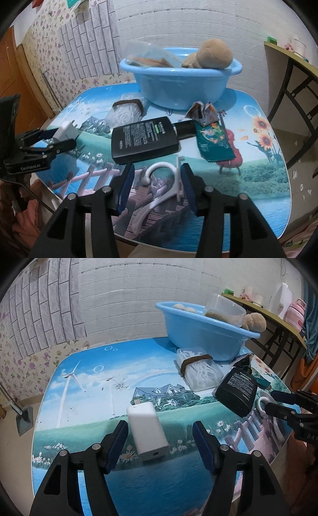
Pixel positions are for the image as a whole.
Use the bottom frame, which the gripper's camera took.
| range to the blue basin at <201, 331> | 18.0 centimeters |
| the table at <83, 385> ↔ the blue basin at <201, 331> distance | 21.6 centimeters |
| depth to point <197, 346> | 20.8 centimeters |
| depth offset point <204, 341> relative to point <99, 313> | -31.1 centimeters |
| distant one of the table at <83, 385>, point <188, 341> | point <188, 341> |
